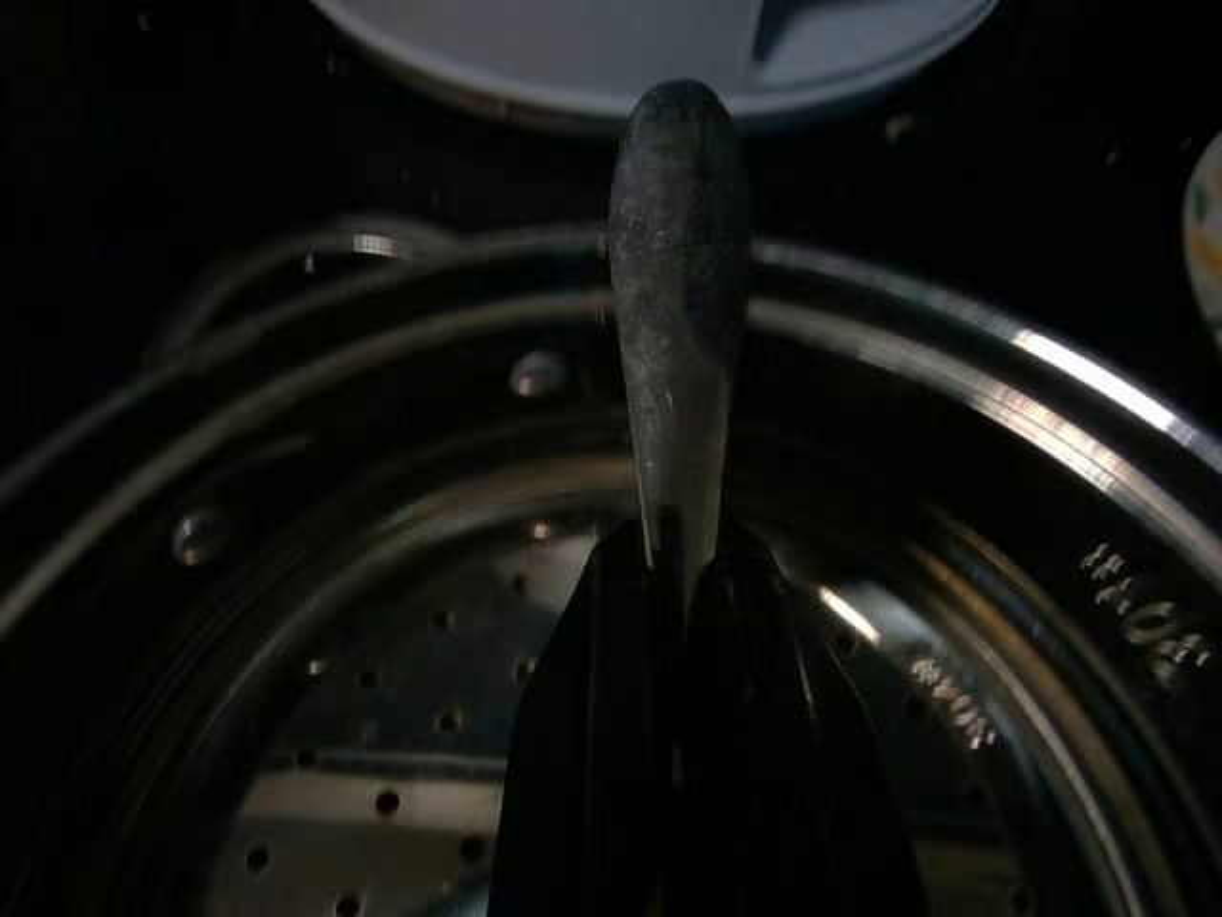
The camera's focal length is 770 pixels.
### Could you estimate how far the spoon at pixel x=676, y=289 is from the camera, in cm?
10 cm.

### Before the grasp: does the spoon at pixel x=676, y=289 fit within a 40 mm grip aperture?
Yes.

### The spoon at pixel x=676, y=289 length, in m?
0.07 m.

